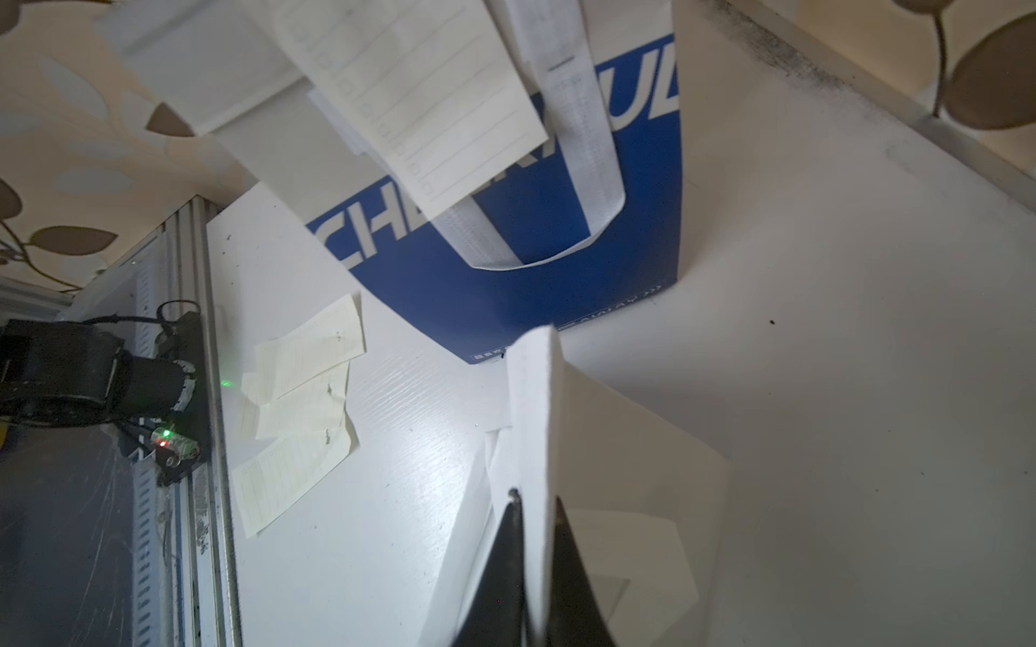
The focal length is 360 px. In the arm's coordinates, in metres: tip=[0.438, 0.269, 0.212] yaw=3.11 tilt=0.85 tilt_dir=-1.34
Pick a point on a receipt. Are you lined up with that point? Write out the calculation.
Receipt: at (414, 84)
Spot straight below the gripper: (603, 481)
Error right in the image ≈ -0.047 m
Error up in the image ≈ 0.149 m
Image right, in the arm's axes = (cos(yaw), sin(yaw)) = (cos(3.11), sin(3.11)) = (-1.000, 0.032)
Image up, in the arm's axes = (-sin(yaw), cos(yaw)) = (-0.032, -1.000)
Move = error right × image right + error up × image up = -0.047 × (-1.000, 0.032) + 0.149 × (-0.032, -1.000) = (0.042, -0.151) m
Goal = tip + move = (0.438, 0.269) + (0.042, -0.151) = (0.480, 0.118) m
Length of the move = √(0.042² + (-0.151)²) = 0.157 m
Lined up (within 0.02 m)? 0.157 ≥ 0.02, so no
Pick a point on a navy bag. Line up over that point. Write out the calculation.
Navy bag: at (532, 241)
Spot straight below the gripper: (603, 481)
Error right in the image ≈ -0.023 m
Error up in the image ≈ 0.130 m
Image right, in the arm's axes = (cos(yaw), sin(yaw)) = (cos(3.11), sin(3.11)) = (-1.000, 0.032)
Image up, in the arm's axes = (-sin(yaw), cos(yaw)) = (-0.032, -1.000)
Move = error right × image right + error up × image up = -0.023 × (-1.000, 0.032) + 0.130 × (-0.032, -1.000) = (0.019, -0.131) m
Goal = tip + move = (0.438, 0.269) + (0.019, -0.131) = (0.457, 0.138) m
Length of the move = √(0.019² + (-0.131)²) = 0.132 m
Lined up before the move (within 0.02 m)? 0.132 ≥ 0.02, so no
